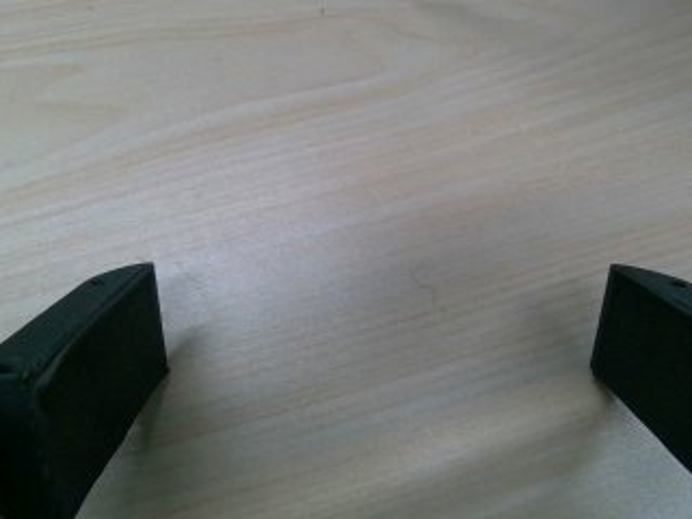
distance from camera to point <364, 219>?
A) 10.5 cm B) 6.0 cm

A) 10.5 cm

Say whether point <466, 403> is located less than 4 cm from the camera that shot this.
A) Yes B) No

B) No

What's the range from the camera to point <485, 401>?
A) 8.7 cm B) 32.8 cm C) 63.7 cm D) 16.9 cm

A) 8.7 cm

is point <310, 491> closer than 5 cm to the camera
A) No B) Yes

A) No

